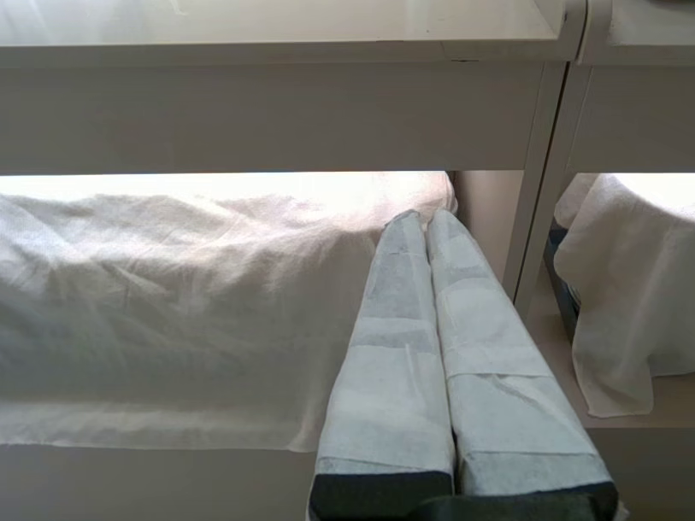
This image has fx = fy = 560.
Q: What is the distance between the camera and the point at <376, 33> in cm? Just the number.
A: 36.2
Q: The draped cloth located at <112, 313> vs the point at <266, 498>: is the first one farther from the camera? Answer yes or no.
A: no
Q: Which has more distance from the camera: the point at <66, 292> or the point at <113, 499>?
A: point at <113, 499>
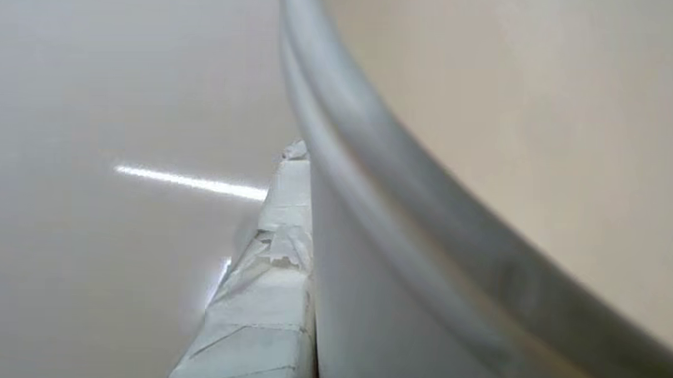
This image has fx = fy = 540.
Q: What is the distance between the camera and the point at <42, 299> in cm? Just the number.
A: 24.8
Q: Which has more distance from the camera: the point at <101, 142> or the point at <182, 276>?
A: point at <101, 142>
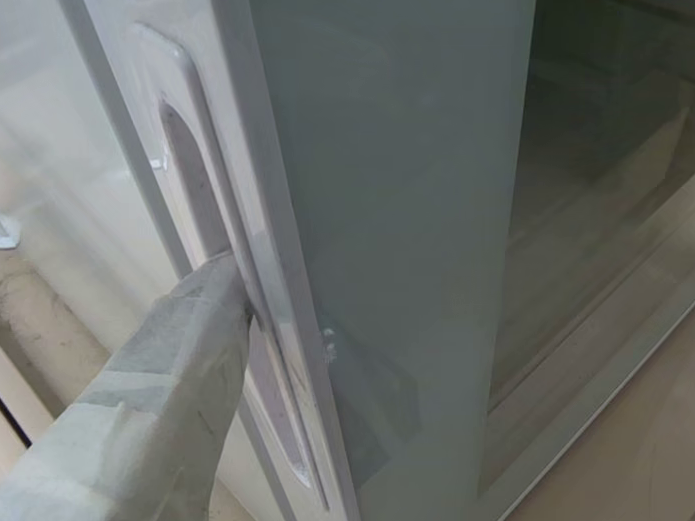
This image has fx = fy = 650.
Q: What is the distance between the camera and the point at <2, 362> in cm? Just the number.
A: 45.7
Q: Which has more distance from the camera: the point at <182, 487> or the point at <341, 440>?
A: point at <341, 440>
